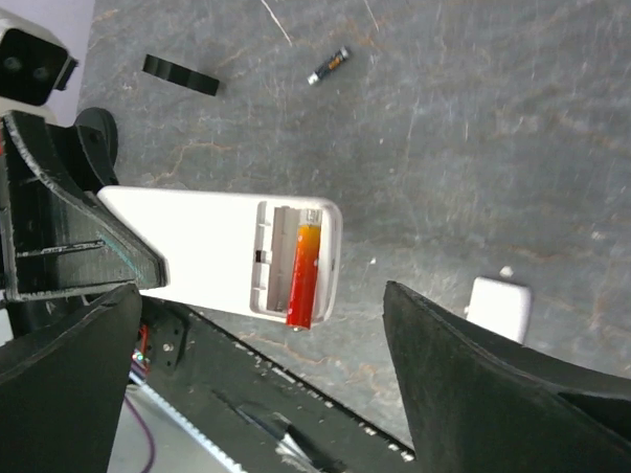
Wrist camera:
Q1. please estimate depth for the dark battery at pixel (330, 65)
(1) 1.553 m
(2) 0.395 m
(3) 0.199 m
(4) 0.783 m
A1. 2

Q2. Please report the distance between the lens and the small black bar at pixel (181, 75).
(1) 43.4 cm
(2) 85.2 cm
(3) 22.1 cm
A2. 1

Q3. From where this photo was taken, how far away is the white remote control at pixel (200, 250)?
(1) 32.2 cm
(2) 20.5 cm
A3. 2

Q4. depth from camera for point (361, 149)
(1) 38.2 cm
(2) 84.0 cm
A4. 1

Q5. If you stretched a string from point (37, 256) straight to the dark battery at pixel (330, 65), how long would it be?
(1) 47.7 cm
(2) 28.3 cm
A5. 2

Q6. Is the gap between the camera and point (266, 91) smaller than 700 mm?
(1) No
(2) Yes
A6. 2

